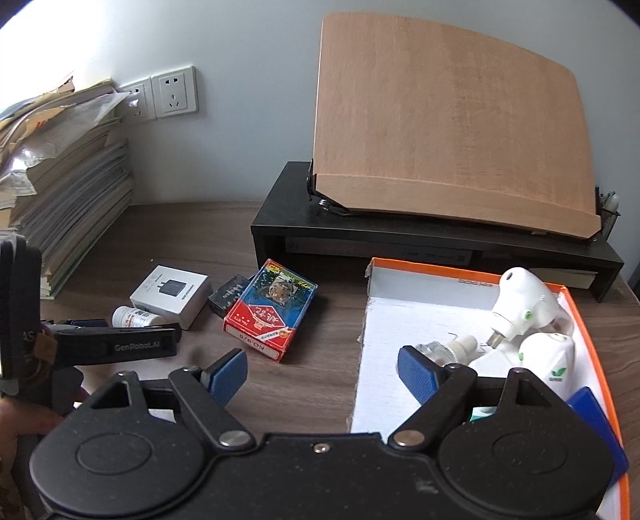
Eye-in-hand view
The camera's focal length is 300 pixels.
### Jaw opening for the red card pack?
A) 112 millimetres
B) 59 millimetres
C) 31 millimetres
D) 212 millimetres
B

